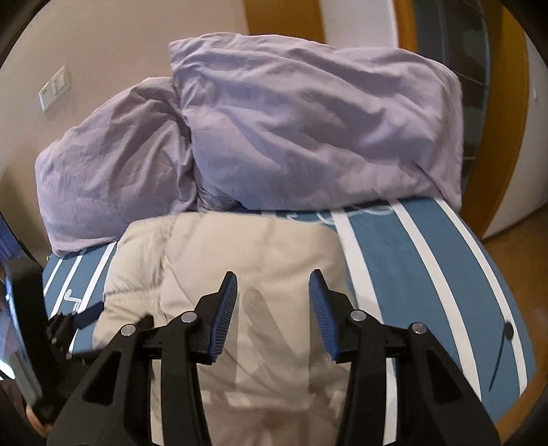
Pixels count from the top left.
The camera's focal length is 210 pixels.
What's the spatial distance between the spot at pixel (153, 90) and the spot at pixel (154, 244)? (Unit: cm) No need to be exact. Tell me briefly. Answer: About 33 cm apart.
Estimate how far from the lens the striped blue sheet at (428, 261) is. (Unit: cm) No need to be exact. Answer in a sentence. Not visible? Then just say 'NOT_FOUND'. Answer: It's roughly 27 cm from the lens.
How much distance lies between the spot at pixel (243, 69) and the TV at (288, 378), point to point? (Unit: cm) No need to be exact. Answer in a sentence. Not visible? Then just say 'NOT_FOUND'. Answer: NOT_FOUND
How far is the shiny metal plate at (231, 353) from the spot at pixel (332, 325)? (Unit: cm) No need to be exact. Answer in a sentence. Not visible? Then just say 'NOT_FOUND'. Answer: NOT_FOUND
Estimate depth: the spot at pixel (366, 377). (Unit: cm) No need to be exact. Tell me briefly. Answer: Approximately 4 cm.
